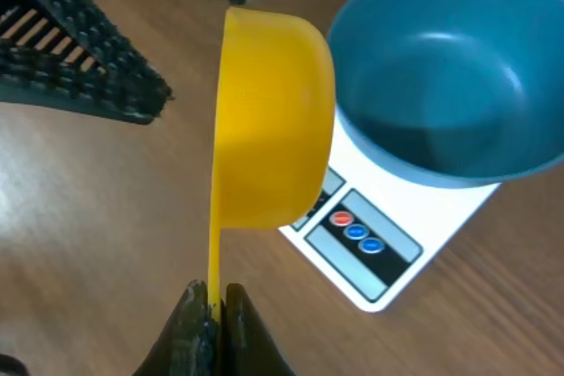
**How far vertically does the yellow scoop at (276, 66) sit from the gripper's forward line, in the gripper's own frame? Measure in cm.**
Up 4.7 centimetres

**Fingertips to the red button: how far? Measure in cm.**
About 25.4 centimetres

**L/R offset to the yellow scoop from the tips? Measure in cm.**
Right 1.2 centimetres

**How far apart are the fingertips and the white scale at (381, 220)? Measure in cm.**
About 25.9 centimetres

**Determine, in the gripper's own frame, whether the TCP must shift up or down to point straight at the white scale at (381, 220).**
Down

